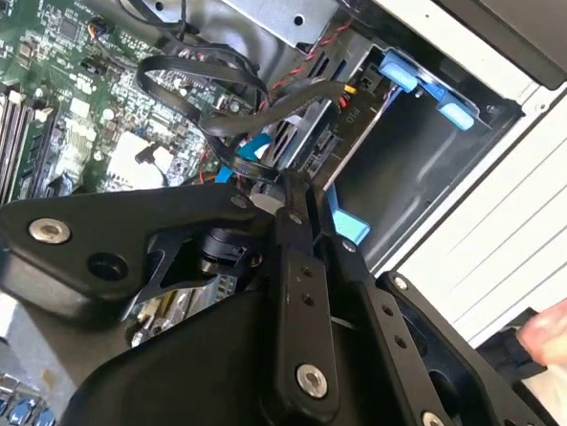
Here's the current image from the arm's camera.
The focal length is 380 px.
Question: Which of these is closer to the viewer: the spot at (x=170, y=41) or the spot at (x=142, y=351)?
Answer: Closer: the spot at (x=142, y=351)

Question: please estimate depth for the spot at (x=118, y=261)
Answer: 7.5 centimetres or so.

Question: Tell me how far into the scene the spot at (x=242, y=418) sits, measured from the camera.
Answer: About 6.3 centimetres from the camera.

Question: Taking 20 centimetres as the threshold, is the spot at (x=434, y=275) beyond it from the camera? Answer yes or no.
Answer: Yes

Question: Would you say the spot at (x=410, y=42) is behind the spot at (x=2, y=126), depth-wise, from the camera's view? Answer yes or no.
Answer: No

